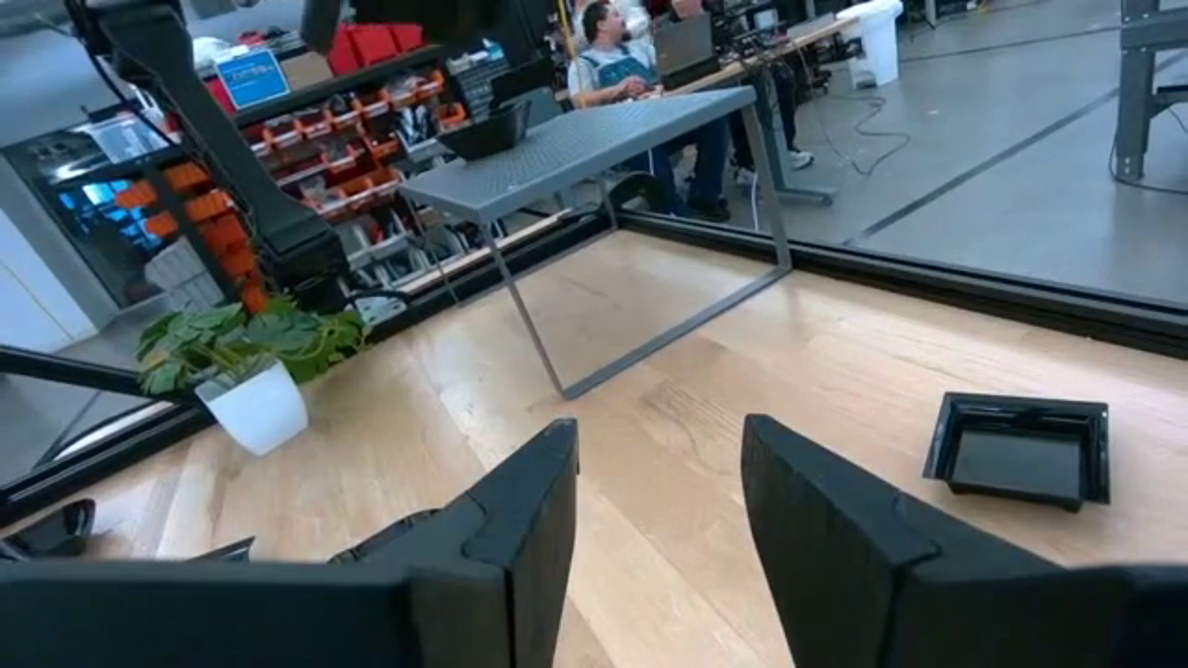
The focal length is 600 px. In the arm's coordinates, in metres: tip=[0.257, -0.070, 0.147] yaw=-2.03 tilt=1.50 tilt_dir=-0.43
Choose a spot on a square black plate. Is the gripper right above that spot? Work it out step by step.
Square black plate: at (1021, 446)
Spot straight below the gripper: below the image
Offset right in the image ≈ 0.136 m
Offset up in the image ≈ 0.131 m
Image right, in the arm's axes = (cos(yaw), sin(yaw)) = (cos(-2.03), sin(-2.03)) = (-0.443, -0.896)
Image up, in the arm's axes = (-sin(yaw), cos(yaw)) = (0.896, -0.443)
Move = offset right × image right + offset up × image up = 0.136 × (-0.443, -0.896) + 0.131 × (0.896, -0.443) = (0.057, -0.180) m
Target = tip + move = (0.257, -0.070) + (0.057, -0.180) = (0.314, -0.250) m
Distance to move = √(0.057² + (-0.180)²) = 0.189 m
Lined up (within 0.02 m)? 0.189 ≥ 0.02, so no
